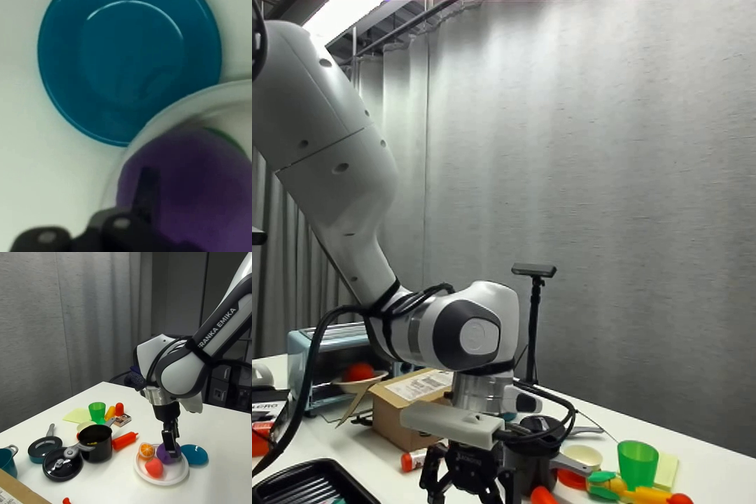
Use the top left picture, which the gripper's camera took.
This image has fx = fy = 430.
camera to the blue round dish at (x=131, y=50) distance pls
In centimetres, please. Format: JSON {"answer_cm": 23.6}
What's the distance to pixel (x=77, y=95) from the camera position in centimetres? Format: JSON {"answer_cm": 24.3}
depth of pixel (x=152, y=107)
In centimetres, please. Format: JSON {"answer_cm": 23.6}
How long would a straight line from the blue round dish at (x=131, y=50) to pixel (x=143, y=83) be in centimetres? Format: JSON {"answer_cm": 1.9}
